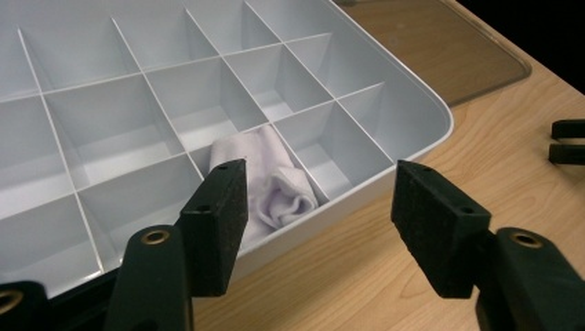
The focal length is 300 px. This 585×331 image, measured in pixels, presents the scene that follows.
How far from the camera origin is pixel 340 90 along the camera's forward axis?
12.98 inches

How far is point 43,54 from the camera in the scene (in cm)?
27.3

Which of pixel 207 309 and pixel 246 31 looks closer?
pixel 207 309

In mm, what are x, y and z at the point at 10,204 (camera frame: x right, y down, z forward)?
(-227, 31, 239)

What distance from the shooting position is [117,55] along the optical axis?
0.305 metres

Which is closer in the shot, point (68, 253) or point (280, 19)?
point (68, 253)

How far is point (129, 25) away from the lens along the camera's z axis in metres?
0.291

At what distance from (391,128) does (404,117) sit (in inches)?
0.78

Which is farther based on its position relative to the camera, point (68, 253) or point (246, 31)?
point (246, 31)

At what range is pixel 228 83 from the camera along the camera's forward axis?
0.929ft

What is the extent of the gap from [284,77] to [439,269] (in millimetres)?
272

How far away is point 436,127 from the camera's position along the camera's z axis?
0.256 metres

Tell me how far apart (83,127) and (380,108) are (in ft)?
0.890

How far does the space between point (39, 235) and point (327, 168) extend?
0.229m

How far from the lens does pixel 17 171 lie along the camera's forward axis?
248mm

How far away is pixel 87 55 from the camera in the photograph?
11.51 inches

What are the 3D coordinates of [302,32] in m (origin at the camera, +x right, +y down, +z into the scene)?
(0.012, -0.155, 0.347)

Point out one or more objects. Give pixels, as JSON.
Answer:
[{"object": "small white cloth", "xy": [272, 182]}]
